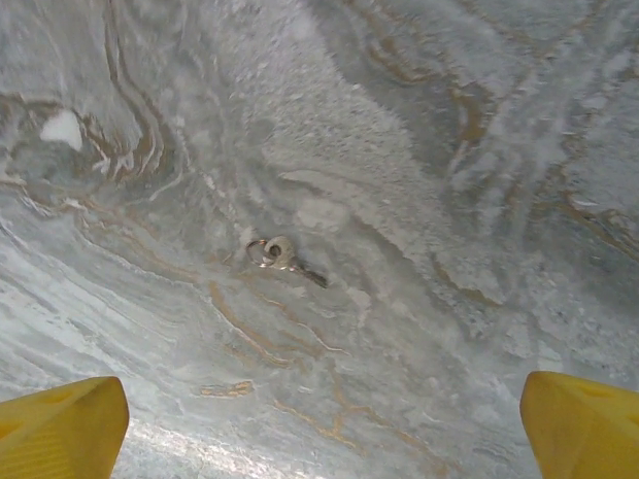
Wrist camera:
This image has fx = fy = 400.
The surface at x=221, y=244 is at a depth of 190 millimeters.
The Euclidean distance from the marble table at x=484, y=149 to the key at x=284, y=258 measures 109 millimeters.
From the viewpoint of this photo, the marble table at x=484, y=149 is 192 millimeters away.
